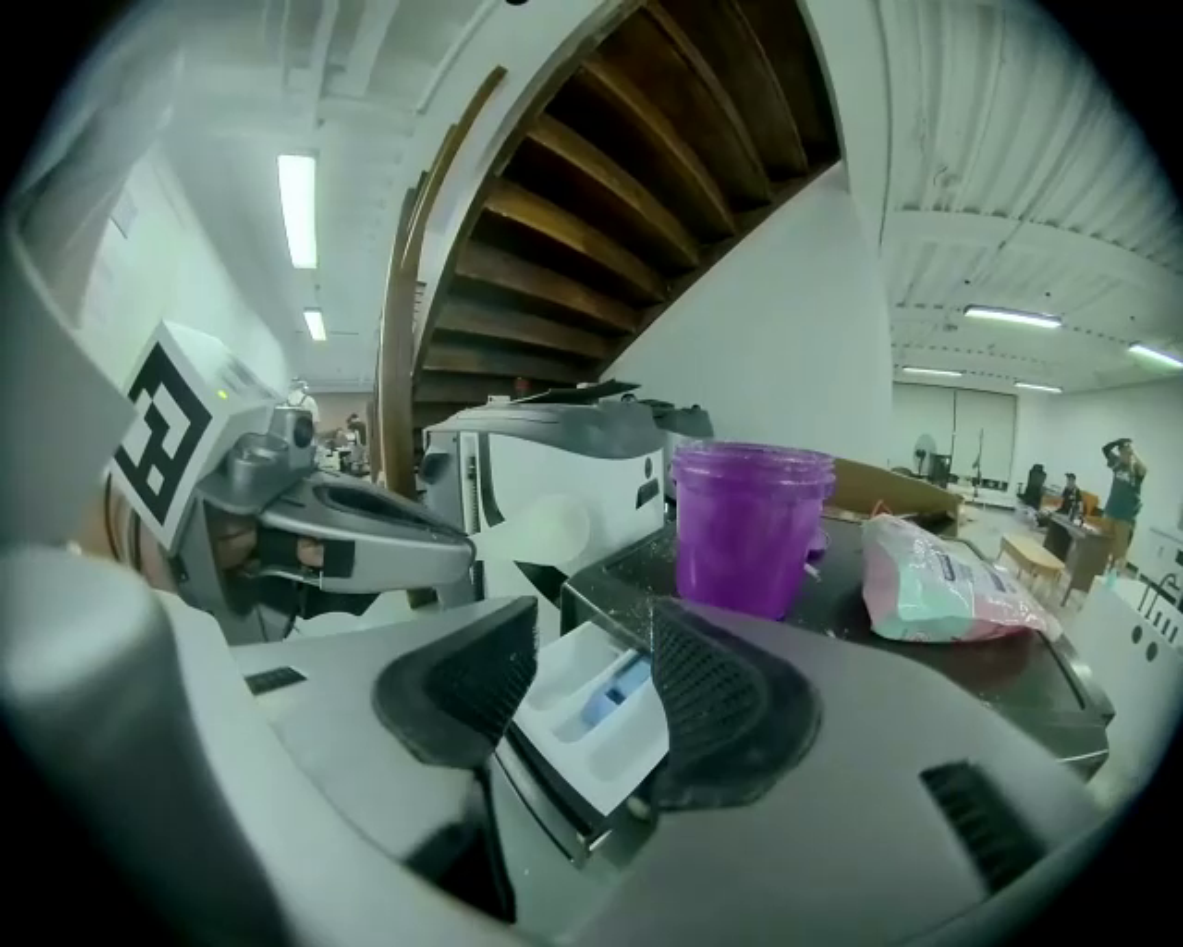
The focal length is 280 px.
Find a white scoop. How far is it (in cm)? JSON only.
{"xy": [551, 531], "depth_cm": 17.4}
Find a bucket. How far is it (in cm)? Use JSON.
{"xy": [749, 502], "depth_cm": 21.1}
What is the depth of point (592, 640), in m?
0.302
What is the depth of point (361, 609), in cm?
13.5
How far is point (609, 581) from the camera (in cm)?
32.4
